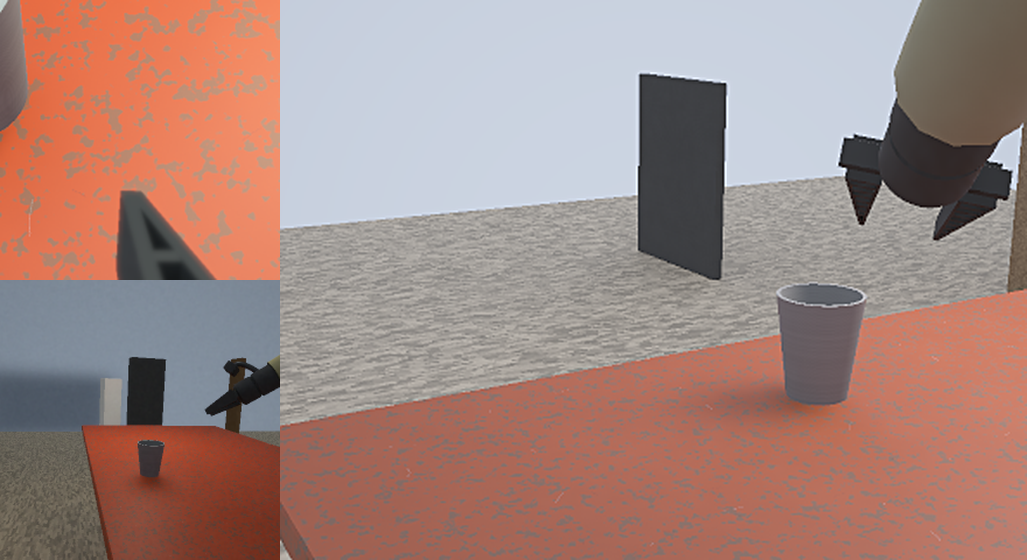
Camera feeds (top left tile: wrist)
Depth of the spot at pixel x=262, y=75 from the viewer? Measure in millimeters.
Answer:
334 millimeters
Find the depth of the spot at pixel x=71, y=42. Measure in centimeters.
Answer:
34.7 centimeters
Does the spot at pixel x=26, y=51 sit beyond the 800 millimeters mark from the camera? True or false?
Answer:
false
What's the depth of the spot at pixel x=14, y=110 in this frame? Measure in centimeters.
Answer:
32.0 centimeters
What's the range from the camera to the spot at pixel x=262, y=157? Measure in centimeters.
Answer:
31.5 centimeters
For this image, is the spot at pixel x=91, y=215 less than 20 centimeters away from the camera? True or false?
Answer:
false
